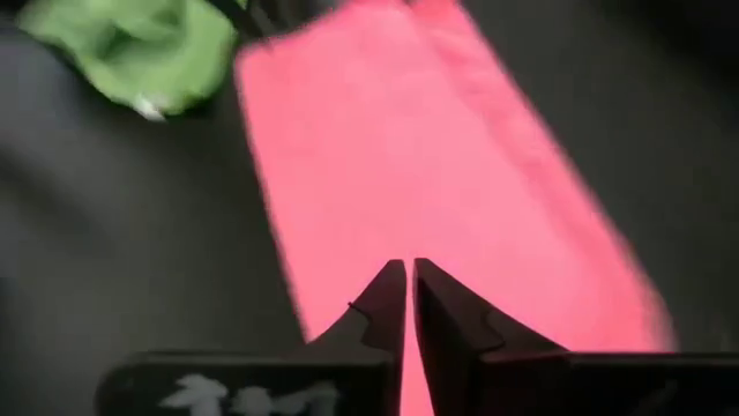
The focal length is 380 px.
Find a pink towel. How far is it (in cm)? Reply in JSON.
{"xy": [413, 169], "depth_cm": 21.8}
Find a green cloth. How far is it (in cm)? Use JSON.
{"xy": [147, 46], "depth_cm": 31.4}
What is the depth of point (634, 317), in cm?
16.0
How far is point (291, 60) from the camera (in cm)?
28.0
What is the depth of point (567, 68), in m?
0.214
